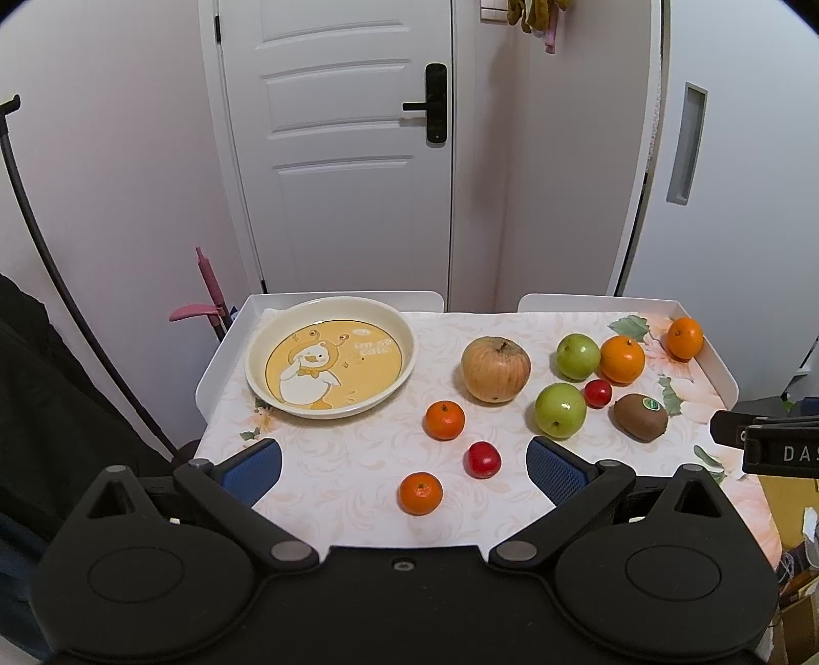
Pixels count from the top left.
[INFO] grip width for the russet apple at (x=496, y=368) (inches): 2.8
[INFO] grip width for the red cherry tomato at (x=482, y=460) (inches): 1.3
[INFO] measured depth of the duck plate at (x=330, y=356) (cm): 45.5
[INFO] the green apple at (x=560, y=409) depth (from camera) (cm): 34.0
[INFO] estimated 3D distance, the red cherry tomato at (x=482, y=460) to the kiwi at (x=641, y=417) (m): 0.179
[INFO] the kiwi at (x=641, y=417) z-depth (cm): 33.8
